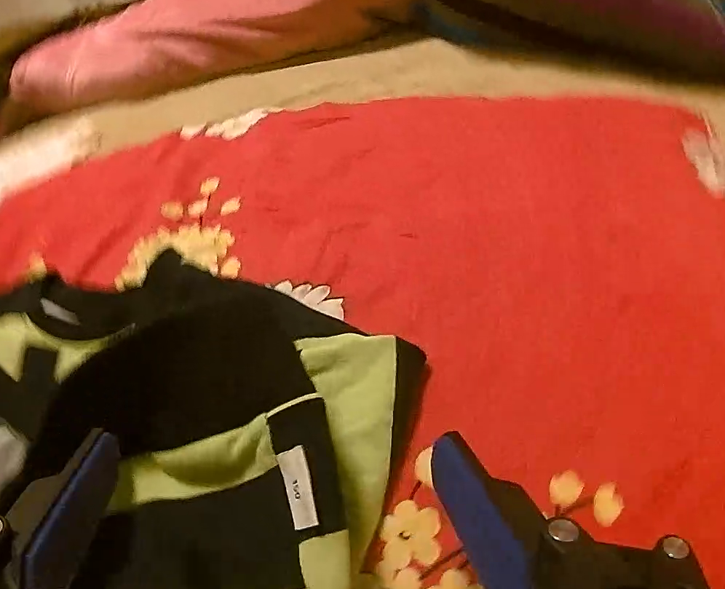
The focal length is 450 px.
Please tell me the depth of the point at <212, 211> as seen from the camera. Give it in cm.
Around 32.8 centimetres.

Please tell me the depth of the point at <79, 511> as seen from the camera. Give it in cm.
Around 7.5 centimetres.

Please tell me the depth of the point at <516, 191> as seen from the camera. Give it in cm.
Around 29.6 centimetres.

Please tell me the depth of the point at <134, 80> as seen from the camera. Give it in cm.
Around 62.9 centimetres.

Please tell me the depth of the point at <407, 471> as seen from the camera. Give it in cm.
Around 17.8 centimetres.

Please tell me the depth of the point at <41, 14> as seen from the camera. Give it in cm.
Around 214.8 centimetres.

